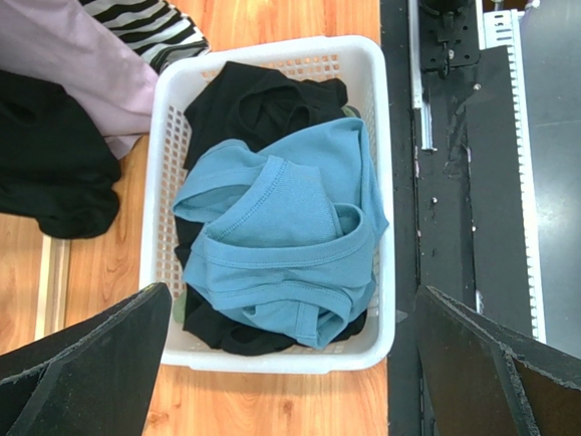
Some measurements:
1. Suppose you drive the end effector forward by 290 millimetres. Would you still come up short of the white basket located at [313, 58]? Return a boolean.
True
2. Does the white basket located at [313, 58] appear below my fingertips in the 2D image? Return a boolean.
False
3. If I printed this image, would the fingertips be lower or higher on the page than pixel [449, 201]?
Lower
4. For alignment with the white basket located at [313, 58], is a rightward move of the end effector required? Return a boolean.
True
